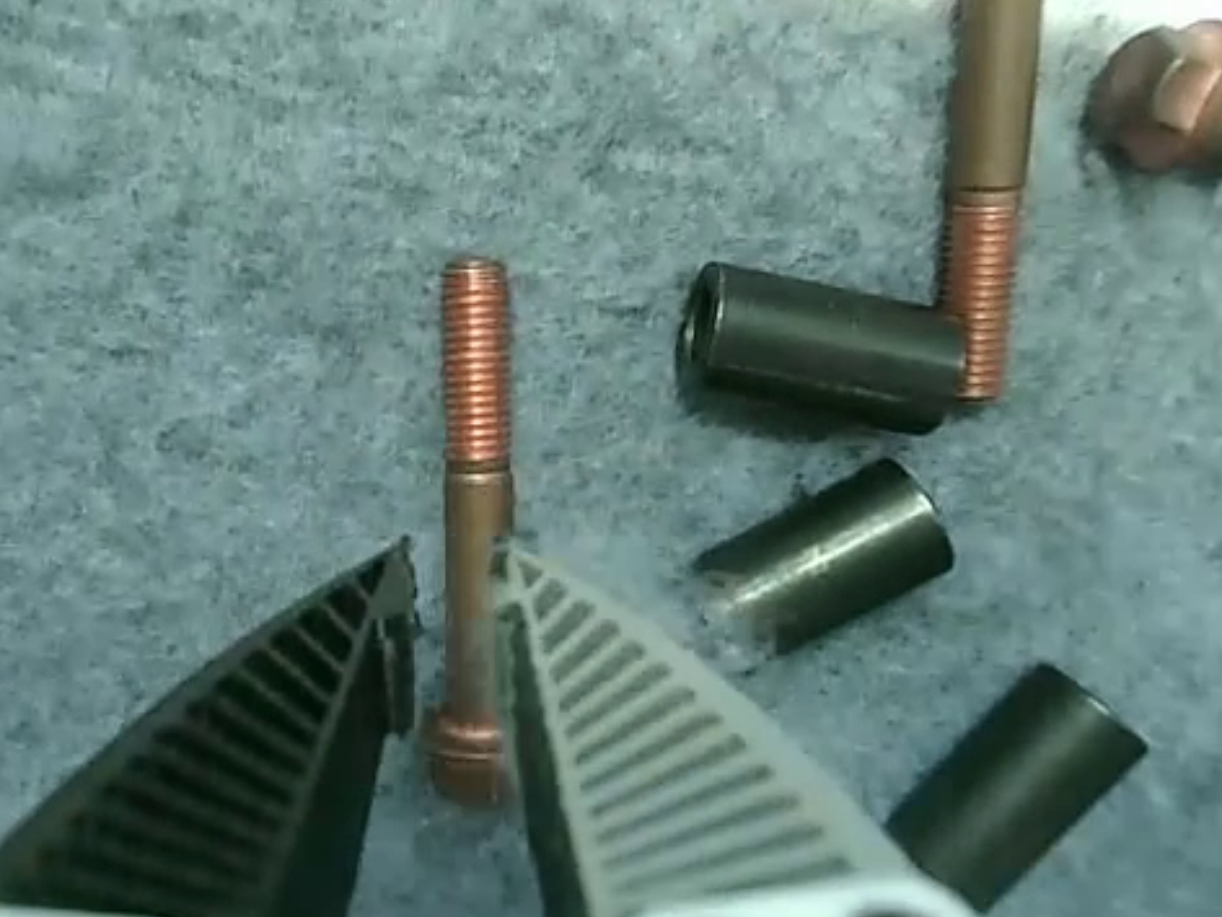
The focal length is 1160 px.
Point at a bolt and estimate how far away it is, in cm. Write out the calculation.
Location: (477, 413)
Opposite edges: (463, 801), (479, 260)
Size in pixels = sqrt((479 - 463)^2 + (801 - 260)^2) = 541 px
Real size: about 7.5 cm
Distance = focal length * real size / size in pixels = 1160 * 7.5 / 541 = 16.1 cm
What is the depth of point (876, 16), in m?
0.16
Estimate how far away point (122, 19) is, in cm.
15.5
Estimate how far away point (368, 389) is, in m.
0.16
